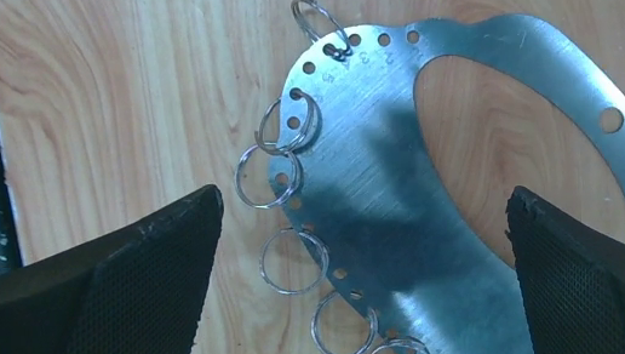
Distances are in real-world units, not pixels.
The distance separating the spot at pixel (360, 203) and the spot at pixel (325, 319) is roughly 46 mm.
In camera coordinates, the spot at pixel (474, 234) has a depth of 181 mm.
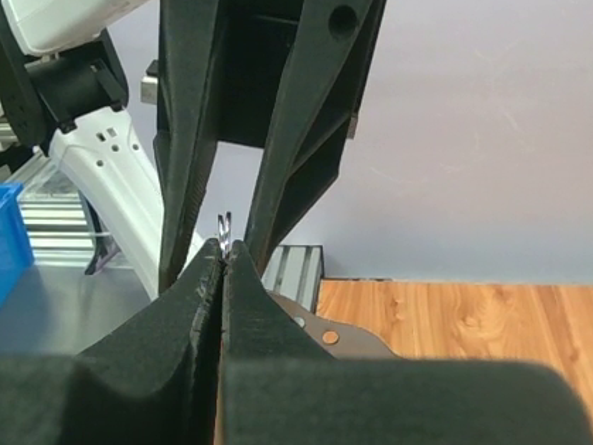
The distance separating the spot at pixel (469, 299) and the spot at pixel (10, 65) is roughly 532 mm.
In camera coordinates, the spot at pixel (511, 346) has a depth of 643 mm.
